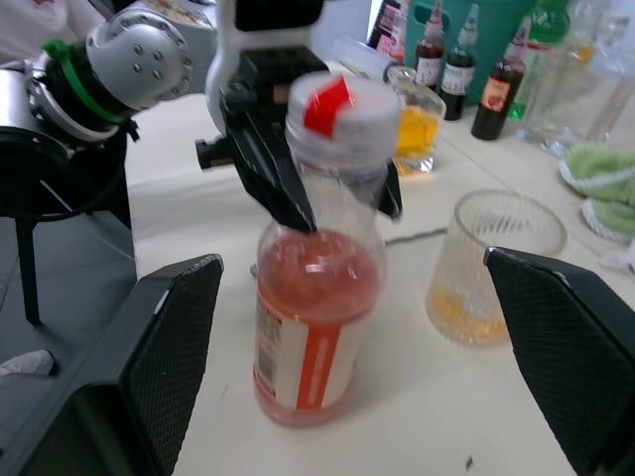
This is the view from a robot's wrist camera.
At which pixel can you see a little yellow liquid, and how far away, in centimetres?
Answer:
x=466, y=302, 25.9 cm
